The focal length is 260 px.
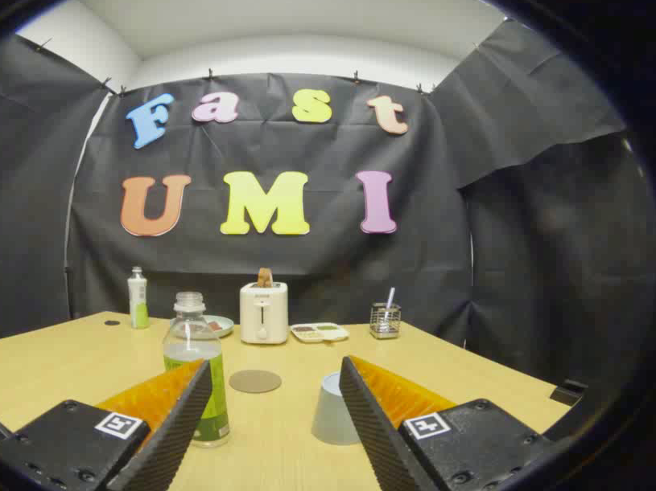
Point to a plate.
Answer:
[221, 325]

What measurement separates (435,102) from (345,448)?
1.584 meters

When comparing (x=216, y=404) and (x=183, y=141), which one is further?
(x=183, y=141)

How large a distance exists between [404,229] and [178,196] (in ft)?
3.011

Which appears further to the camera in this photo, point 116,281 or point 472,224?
point 472,224

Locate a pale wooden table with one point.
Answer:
(39, 366)

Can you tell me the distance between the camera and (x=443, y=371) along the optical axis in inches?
16.90

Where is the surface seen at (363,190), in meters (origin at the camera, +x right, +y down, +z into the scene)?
(0.148, -0.252, 1.026)

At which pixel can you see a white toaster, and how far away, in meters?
[263,312], 0.614 meters

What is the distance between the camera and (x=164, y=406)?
7.3 centimetres

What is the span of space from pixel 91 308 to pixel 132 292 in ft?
1.368

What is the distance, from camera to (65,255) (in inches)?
25.79

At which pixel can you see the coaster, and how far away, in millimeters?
[255, 382], 376 millimeters

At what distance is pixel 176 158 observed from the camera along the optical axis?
2.932 ft

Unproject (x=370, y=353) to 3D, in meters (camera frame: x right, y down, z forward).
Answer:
(0.112, 0.291, 0.566)

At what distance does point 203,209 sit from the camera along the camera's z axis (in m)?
0.888

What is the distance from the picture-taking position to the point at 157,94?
905 millimetres

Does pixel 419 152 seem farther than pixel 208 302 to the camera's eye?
Yes

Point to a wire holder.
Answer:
(384, 321)

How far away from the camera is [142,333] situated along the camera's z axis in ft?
1.814

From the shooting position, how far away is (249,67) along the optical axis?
1.000m

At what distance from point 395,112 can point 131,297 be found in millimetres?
1423

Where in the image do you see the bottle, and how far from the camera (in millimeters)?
(217, 402), 191 millimeters
